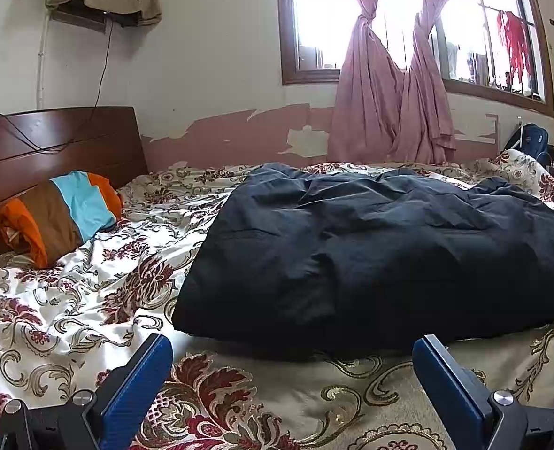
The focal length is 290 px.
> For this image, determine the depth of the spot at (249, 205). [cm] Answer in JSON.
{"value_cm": 32.5}
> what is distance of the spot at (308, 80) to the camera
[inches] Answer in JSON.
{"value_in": 57.3}
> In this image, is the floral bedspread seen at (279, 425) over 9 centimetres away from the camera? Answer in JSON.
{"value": true}
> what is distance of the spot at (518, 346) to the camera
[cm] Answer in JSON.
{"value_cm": 18.5}
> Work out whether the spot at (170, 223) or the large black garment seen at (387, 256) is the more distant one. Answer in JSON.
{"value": "spot at (170, 223)"}
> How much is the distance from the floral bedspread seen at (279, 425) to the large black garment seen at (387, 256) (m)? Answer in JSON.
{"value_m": 0.168}
